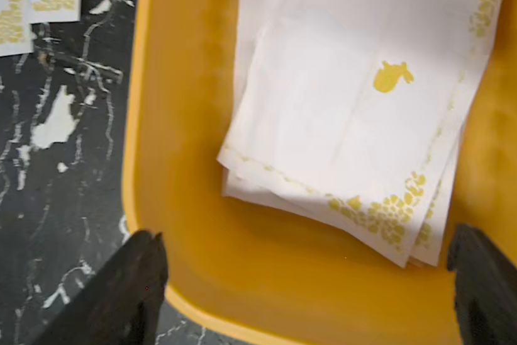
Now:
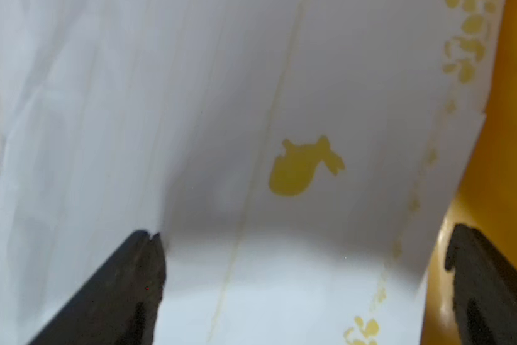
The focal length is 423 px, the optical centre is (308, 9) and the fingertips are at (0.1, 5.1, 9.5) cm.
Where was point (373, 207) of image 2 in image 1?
[427, 105]
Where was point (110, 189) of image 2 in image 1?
[300, 72]
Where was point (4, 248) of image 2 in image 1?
[250, 86]
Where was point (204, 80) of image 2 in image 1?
[353, 17]
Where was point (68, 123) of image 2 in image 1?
[288, 33]
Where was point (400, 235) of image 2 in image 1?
[441, 123]
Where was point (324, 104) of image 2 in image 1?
[409, 36]
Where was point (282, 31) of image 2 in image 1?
out of view
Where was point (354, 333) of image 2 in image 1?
[410, 182]
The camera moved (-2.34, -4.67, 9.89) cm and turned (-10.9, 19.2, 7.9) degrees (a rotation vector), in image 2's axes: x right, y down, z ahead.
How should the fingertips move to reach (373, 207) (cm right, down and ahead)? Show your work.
In image 1: (427, 105)
Lens distortion: small
With the camera's turn undone = (427, 105) rotated by (10.9, -19.2, -7.9) degrees = (287, 14)
Shift in y = 14 - 207 = -193 px
Pixels from centre = 14 - 9 = 5 px
Depth = (focal length * move down - pixels from centre * move ahead) / shift = (423 * (-4.67) - 5 * 9.89) / (-193) = (-1975.41 - 49.45) / (-193) = -2024.86 / (-193) = 10.5 cm
Right of the camera: about 1.6 cm
Down from the camera: about 4.6 cm
Offset = (right, down, depth) - fingertips = (1.6, 4.6, 10.5) - (0.1, 5.1, 9.5) = (1.5, -0.5, 1.0) cm
Would the fingertips close on that exact spot? maybe
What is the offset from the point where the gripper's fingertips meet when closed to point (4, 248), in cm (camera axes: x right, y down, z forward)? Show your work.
In image 1: (250, 86)
Lens distortion: small
With the camera's turn undone = (250, 86) rotated by (10.9, -19.2, -7.9) degrees = (102, 26)
Shift in y = 26 - 248 = -222 px
Pixels from centre = 26 - 9 = 17 px
Depth = (focal length * move down - pixels from centre * move ahead) / shift = (423 * (-4.67) - 17 * 9.89) / (-222) = (-1975.41 - 168.13) / (-222) = -2143.54 / (-222) = 9.7 cm
Right of the camera: about -7.0 cm
Down from the camera: about 5.1 cm
Offset = (right, down, depth) - fingertips = (-7.0, 5.1, 9.7) - (0.1, 5.1, 9.5) = (-7.1, 0.0, 0.2) cm
Would the fingertips close on that exact spot? no
